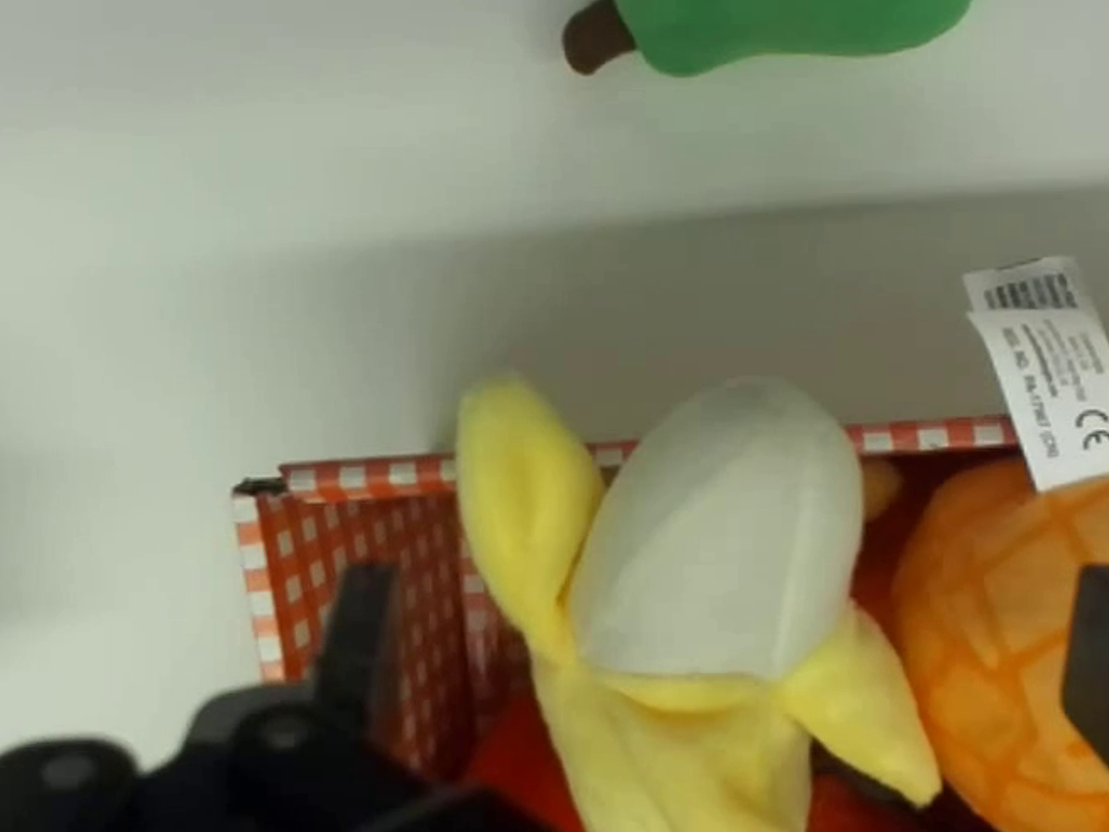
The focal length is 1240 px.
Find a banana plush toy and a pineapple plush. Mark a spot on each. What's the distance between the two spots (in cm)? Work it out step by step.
Banana plush toy: at (666, 580), depth ≈ 21.1 cm
Pineapple plush: at (1005, 538), depth ≈ 23.8 cm
Offset across the image ≈ 6.9 cm
Depth offset = 23.8 - 21.1 = 2.7 cm
Straight-line distance = √(offset across the image² + depth offset²) = √(6.9² + 2.7²) = 7.4 cm
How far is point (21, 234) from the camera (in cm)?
36.0
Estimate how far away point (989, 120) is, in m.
0.327
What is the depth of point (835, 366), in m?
0.345
